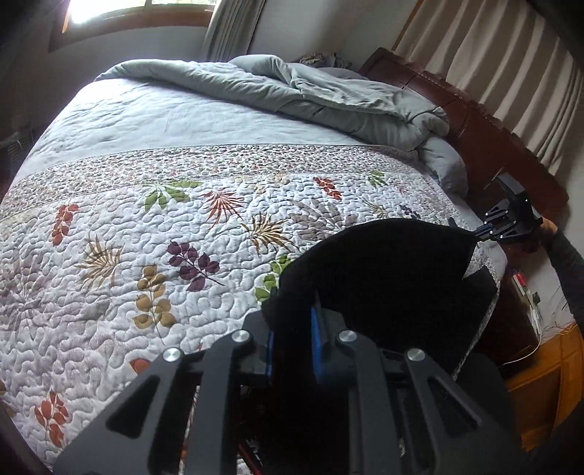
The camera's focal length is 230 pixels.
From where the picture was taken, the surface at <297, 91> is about 0.801 m away.
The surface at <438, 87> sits 1.031 m from the camera.
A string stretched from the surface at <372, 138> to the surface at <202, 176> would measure 0.750 m.
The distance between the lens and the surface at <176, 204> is 0.354 m.
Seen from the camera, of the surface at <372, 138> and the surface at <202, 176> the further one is the surface at <372, 138>.
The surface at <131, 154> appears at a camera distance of 0.401 m.
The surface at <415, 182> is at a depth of 0.789 m.
